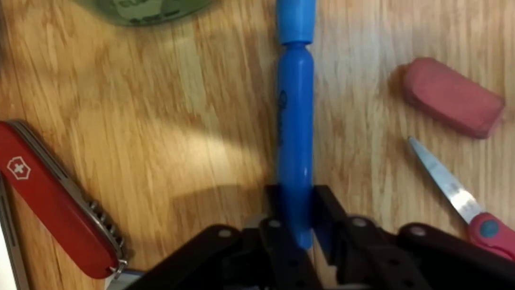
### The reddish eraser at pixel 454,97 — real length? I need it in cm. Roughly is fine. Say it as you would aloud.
five centimetres

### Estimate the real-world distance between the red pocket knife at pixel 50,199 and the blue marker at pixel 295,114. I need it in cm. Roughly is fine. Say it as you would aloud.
twelve centimetres

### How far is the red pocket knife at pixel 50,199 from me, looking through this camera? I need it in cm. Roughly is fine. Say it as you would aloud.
sixteen centimetres

